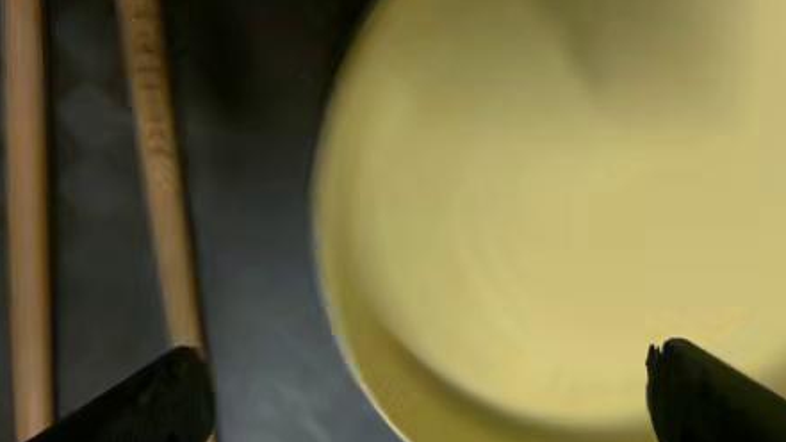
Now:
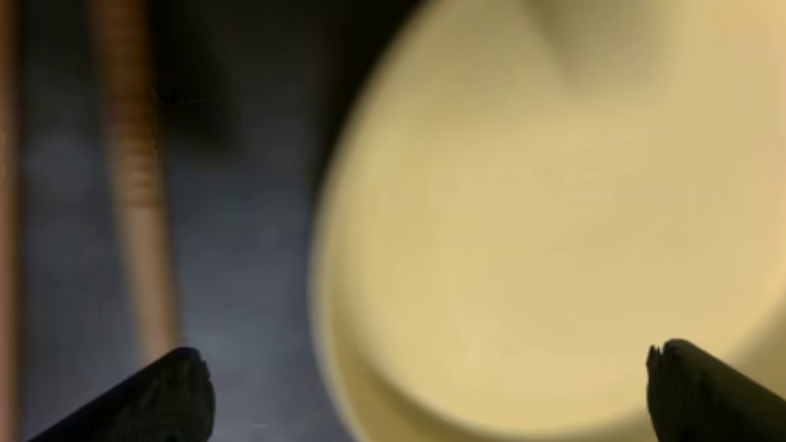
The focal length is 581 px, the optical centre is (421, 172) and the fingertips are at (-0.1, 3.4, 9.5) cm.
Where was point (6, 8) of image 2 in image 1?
out of view
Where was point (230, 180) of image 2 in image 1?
[241, 137]
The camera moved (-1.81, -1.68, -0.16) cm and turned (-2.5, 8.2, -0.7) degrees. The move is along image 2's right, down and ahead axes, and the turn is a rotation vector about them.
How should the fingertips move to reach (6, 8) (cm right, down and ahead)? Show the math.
Same point in image 1: out of view, so can't triangulate
Estimated depth ≈ 10.7 cm
Right of the camera ≈ -7.8 cm
Down from the camera ≈ -3.1 cm
Offset = (right, down, depth) − fingertips = (-7.8, -3.1, 10.7) − (-0.1, 3.4, 9.5) = (-7.7, -6.5, 1.2) cm
Between the fingers? no
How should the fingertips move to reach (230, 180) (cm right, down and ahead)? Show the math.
Same point in image 1: (241, 137)
Lens distortion: small
Corrected for the turn = (241, 137) rotated by (2.5, -8.2, 0.7) degrees = (145, 106)
Disparity in x = 145 − 230 = -85 px
Pixels from centre = 145 − 421 = -276 px
Depth = (focal length × move right − pixels from centre × move ahead) / disparity = (581 × (-1.81) − (-276) × (-0.16)) / (-85) = (-1051.61 − 44.16) / (-85) = -1095.77 / (-85) = 12.9 cm
Right of the camera = (x − centre x) × depth / focal length = (230 − 421) × 12.9 / 581 = -4.2 cm
Down from the camera = (y − centre y) × depth / focal length = (180 − 172) × 12.9 / 581 = 0.2 cm
Offset = (right, down, depth) − fingertips = (-4.2, 0.2, 12.9) − (-0.1, 3.4, 9.5) = (-4.1, -3.2, 3.4) cm
Between the fingers? no
